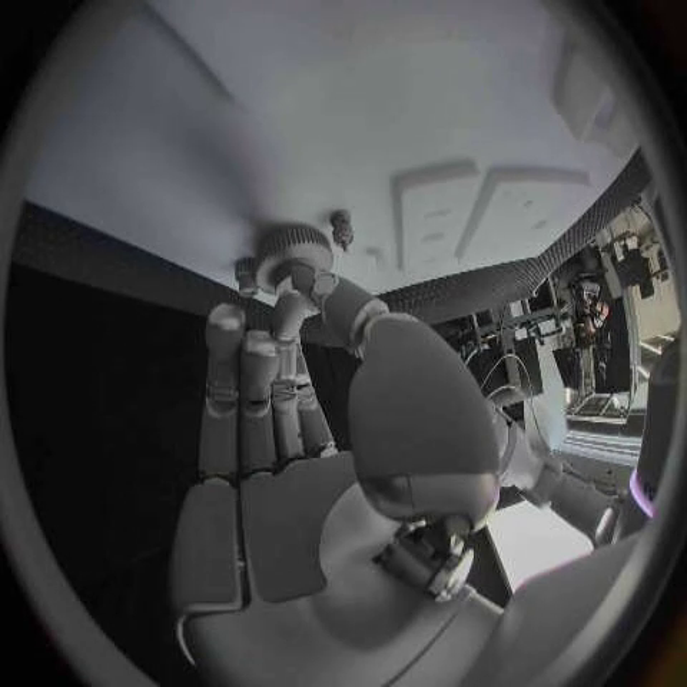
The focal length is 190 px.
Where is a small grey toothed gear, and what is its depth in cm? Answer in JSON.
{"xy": [286, 244], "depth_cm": 11.4}
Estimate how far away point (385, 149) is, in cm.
7.5
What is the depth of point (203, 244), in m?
0.110
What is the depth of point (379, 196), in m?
0.105
